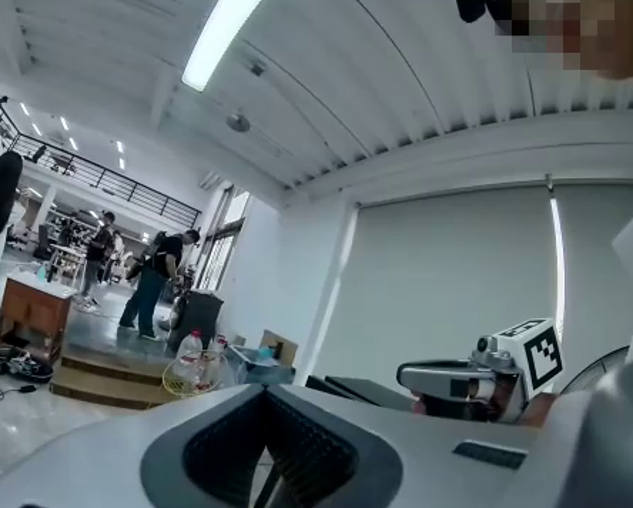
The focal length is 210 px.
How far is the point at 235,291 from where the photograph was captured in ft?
10.43

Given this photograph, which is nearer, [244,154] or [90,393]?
[90,393]

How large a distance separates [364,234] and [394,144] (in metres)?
0.90

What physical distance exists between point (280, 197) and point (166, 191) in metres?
4.30

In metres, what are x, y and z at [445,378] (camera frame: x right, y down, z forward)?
(0.136, 0.121, 0.189)

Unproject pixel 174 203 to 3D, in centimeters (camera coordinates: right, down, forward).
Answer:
(-396.6, -155.5, 525.2)

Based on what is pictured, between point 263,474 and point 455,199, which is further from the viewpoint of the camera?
point 455,199

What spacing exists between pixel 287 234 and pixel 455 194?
1915mm

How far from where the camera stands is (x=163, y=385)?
1587 mm

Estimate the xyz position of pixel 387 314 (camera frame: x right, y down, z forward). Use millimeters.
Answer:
(591, 486, 1736)

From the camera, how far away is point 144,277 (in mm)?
2279

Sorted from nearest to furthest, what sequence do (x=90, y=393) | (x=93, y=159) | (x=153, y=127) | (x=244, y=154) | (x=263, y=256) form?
(x=90, y=393)
(x=153, y=127)
(x=244, y=154)
(x=263, y=256)
(x=93, y=159)

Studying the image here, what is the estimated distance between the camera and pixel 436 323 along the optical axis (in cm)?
146.0

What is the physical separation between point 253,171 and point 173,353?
270.1cm

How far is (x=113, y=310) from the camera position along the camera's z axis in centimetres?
262.1

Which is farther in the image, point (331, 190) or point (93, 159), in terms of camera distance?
point (93, 159)

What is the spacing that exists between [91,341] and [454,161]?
12.826ft

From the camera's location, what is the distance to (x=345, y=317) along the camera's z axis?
6.469 ft

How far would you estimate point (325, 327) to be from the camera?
2.02m

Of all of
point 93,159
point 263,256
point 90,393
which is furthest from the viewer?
point 93,159

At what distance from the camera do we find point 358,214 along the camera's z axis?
7.836 feet

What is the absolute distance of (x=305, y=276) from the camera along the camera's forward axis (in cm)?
227.3

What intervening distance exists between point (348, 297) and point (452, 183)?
1.34 metres
